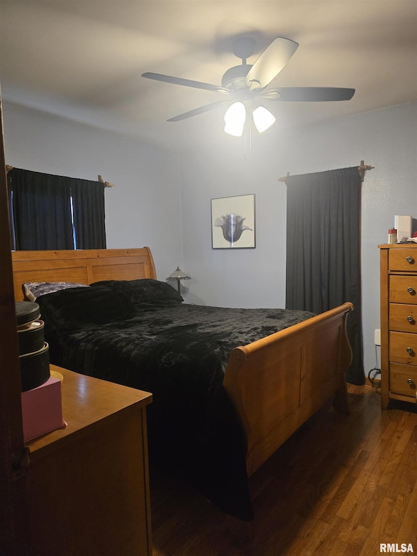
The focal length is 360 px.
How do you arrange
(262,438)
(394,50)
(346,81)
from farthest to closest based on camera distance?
(346,81), (394,50), (262,438)

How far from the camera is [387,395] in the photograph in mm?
2988

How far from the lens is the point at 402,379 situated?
116 inches

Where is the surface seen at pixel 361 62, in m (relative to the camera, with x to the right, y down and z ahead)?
(1.04, -1.47, 2.47)

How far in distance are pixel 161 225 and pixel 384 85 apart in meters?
2.80

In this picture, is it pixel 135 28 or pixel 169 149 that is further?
pixel 169 149

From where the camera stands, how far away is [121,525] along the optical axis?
103 centimetres

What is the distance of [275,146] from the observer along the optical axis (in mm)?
4043

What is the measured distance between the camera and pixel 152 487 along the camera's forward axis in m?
2.05

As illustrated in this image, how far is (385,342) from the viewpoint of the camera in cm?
300

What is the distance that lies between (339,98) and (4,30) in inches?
76.8

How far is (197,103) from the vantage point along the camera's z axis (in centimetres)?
312

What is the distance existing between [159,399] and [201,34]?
2.08 meters

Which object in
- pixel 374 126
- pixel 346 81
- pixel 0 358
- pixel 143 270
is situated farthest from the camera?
pixel 143 270

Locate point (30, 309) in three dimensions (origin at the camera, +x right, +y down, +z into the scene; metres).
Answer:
(-0.42, 0.07, 0.86)

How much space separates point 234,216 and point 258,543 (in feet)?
11.1

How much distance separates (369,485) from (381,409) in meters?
1.09

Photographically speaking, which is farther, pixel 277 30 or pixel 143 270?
pixel 143 270

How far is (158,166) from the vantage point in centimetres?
455

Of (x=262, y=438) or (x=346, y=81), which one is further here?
(x=346, y=81)

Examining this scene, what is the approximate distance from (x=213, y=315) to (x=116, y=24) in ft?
7.08

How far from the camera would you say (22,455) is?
63 centimetres

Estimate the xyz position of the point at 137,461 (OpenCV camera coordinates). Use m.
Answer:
(-0.21, 0.54, 1.07)
